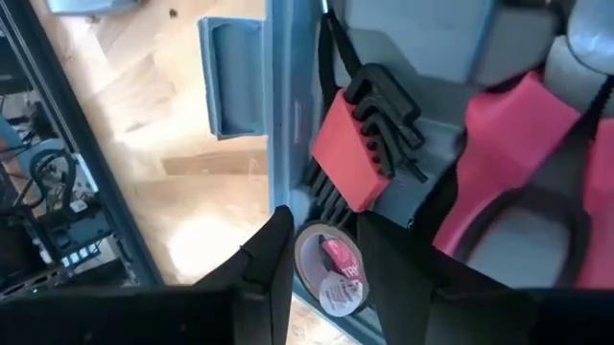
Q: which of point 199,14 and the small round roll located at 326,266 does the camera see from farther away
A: Point 199,14, I'd say.
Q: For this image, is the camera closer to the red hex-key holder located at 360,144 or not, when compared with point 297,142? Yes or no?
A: Yes.
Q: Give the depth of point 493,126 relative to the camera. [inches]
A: Maybe 2.9 in.
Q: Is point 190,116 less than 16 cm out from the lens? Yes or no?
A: No.
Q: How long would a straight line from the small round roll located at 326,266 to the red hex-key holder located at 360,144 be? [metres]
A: Around 0.061 m.
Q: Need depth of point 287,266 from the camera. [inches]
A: About 3.0 in.
